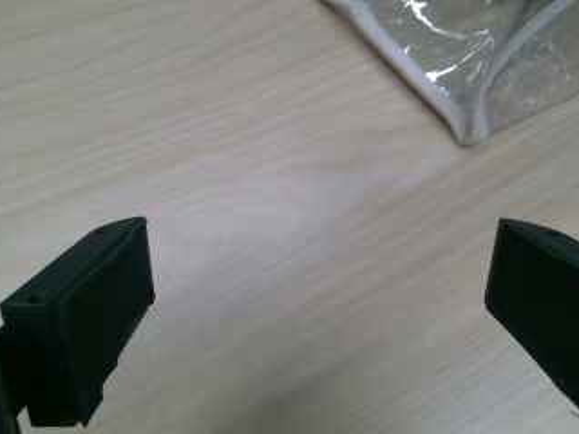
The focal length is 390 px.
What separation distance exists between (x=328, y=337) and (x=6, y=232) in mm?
138

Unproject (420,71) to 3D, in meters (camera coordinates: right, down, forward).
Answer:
(0.068, -0.076, 0.204)

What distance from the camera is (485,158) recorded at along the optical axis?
0.614 ft

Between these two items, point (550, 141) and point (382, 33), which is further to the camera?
point (382, 33)

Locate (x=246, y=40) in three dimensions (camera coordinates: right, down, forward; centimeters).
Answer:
(-2.4, -9.9, 22.1)

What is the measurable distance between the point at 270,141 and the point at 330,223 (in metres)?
0.050

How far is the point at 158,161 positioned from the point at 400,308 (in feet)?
0.402

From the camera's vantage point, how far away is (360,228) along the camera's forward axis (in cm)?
16.7

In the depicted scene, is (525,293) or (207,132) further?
(207,132)

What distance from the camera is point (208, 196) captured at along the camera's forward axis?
172 mm

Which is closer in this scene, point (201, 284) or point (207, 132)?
point (201, 284)

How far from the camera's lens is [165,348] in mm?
141

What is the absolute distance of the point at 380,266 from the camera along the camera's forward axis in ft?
0.523

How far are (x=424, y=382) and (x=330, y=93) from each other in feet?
0.463

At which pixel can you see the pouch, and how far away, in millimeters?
(480,89), 199 millimeters

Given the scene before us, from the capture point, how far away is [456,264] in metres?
0.161

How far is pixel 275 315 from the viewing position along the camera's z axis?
148mm

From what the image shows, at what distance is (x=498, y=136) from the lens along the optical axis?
0.194m
